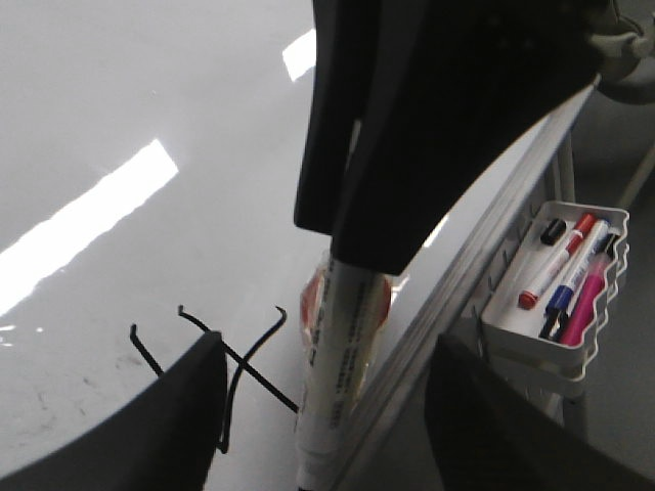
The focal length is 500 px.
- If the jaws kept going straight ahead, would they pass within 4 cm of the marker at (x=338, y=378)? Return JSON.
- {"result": true}
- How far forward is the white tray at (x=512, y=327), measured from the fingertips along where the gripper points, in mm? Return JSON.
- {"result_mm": 304}
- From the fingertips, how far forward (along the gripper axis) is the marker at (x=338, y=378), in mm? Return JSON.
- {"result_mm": 21}
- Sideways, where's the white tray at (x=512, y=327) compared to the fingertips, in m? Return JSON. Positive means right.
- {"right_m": 0.174}
